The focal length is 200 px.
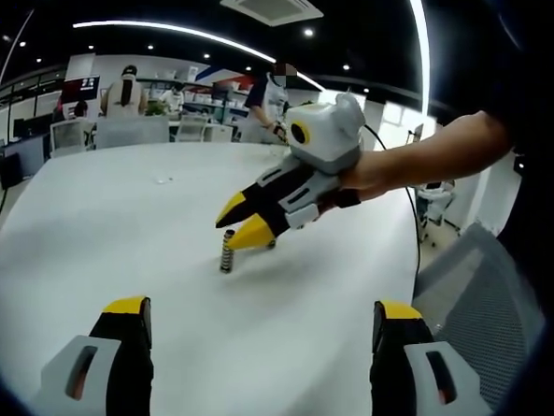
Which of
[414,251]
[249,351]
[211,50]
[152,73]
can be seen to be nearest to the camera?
[249,351]

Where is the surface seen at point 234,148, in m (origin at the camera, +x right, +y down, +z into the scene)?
(-0.253, -0.357, 1.121)

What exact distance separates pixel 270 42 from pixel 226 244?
5.055 meters

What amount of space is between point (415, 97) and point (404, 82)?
1.703ft

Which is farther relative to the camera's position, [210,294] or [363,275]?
[363,275]

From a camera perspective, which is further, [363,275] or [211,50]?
[211,50]

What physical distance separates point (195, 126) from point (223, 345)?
10.222 ft

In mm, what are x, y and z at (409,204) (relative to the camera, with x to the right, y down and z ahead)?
(686, -21, 854)

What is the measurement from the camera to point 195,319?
16.0 cm

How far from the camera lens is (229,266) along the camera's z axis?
235mm

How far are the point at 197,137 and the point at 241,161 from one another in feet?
7.887

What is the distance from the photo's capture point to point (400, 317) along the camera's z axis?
7.6 centimetres

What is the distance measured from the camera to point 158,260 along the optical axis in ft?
0.710

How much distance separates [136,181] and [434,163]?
1.993 feet

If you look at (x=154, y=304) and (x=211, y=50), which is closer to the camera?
(x=154, y=304)

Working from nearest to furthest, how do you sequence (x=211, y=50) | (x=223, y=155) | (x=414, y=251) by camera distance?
(x=414, y=251), (x=223, y=155), (x=211, y=50)

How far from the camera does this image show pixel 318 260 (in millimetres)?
299

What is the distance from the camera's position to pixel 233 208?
22.1 cm

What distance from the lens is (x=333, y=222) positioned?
44.0 centimetres

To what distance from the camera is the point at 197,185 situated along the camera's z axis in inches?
18.59

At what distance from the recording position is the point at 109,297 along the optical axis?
0.138 m

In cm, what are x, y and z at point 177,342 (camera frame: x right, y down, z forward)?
(-8.7, 12.1, 13.0)

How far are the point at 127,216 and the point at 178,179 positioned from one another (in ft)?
0.729
